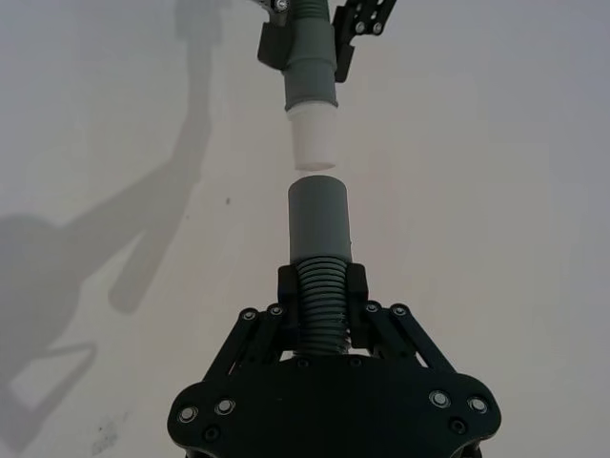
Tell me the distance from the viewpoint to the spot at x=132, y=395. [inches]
~9.4 inches.
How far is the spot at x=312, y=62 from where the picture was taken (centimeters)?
~18.2 centimeters.
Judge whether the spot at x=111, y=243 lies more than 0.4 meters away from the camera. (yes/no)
No.
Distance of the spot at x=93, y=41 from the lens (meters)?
~0.180 meters.
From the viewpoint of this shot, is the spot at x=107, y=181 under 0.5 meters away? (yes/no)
Yes.
